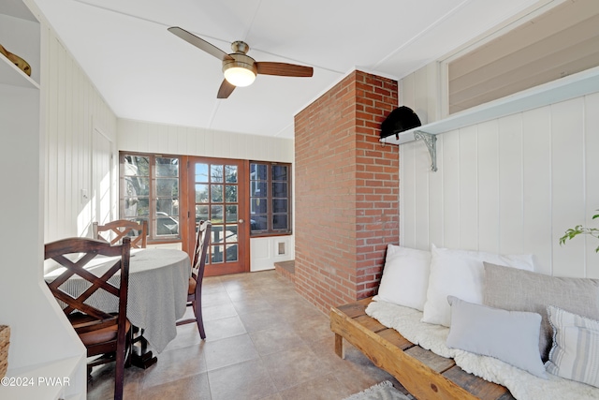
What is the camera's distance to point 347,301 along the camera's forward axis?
2412 millimetres

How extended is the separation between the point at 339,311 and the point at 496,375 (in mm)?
1034

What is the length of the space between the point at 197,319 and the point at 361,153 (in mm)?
2175

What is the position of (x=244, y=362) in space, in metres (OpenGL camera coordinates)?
(-0.43, -1.28, -1.95)

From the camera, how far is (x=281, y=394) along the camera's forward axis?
163cm

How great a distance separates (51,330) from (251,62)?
73.0 inches

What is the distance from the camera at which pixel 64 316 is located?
3.55ft

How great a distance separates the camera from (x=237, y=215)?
14.4ft

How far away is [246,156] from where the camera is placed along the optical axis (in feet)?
14.5

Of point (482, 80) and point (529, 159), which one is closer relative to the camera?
point (529, 159)

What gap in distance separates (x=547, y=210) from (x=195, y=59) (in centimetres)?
289

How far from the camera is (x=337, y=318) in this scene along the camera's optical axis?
2004mm

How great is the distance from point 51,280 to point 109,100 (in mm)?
2442

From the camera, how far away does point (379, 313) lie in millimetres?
1883

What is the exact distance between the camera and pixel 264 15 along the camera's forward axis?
167 cm

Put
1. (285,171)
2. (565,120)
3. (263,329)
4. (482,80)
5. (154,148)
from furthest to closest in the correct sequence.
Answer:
(285,171), (154,148), (263,329), (482,80), (565,120)

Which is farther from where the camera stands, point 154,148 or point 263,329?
point 154,148

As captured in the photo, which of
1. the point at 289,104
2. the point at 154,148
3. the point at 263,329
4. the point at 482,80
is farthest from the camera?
the point at 154,148

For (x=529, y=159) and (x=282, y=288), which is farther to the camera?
(x=282, y=288)

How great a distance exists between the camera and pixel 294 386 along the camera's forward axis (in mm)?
1705

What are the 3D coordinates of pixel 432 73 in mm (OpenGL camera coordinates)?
(1204, 1141, -2238)

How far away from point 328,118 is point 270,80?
73cm

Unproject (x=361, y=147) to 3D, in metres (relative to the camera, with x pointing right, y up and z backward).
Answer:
(0.59, 0.50, -2.36)
